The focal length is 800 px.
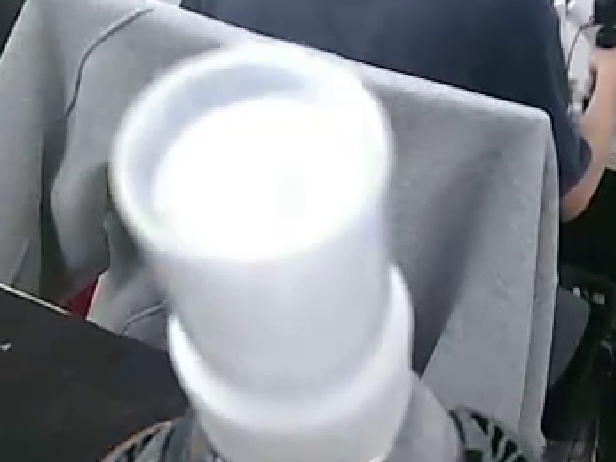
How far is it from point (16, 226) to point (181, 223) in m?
0.71

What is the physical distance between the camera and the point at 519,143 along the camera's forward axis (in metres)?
0.59

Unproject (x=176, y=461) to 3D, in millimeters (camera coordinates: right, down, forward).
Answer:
(-18, 32, 110)

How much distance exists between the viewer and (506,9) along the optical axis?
0.66 meters

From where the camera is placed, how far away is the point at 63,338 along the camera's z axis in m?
0.53

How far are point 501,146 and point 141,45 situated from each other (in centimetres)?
28.9

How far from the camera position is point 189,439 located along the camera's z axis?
0.360 feet

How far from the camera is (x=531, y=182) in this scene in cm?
58.5

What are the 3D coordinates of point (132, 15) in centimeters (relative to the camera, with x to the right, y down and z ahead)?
(-13.4, -16.5, 64.6)

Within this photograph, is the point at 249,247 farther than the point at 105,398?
No

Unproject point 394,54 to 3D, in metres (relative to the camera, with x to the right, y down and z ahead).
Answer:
(0.071, -0.143, 0.665)

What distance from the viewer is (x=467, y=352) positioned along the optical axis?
607 mm

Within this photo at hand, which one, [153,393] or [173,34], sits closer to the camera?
[153,393]

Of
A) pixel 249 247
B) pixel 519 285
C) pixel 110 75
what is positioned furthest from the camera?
pixel 110 75

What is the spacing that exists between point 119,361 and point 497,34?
1.289 feet

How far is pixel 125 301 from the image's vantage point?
74.0cm

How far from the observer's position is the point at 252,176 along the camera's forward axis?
0.225 ft

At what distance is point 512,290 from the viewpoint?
0.59 meters

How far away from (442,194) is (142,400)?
273mm

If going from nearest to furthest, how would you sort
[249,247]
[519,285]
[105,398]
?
[249,247], [105,398], [519,285]

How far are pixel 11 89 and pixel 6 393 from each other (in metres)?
0.31

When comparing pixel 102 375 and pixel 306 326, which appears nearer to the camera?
pixel 306 326

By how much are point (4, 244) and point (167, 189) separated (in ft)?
2.36
